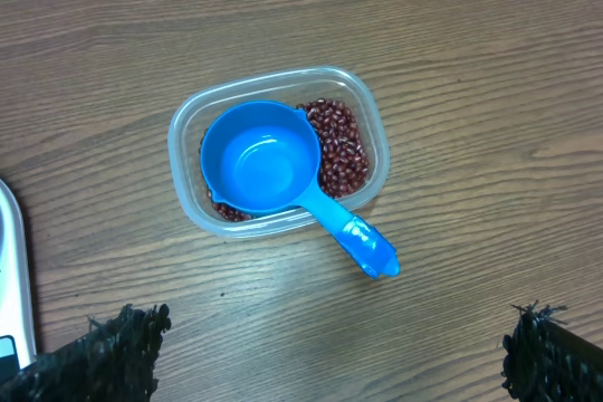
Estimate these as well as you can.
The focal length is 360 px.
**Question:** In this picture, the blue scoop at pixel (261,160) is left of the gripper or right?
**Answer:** Left

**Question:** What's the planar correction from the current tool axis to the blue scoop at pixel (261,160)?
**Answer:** 0.066 m left; 0.026 m down

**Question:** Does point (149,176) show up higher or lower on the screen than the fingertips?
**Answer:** Higher

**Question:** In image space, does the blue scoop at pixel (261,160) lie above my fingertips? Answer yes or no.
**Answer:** Yes

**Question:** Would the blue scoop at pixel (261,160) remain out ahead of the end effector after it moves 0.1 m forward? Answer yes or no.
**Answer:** Yes

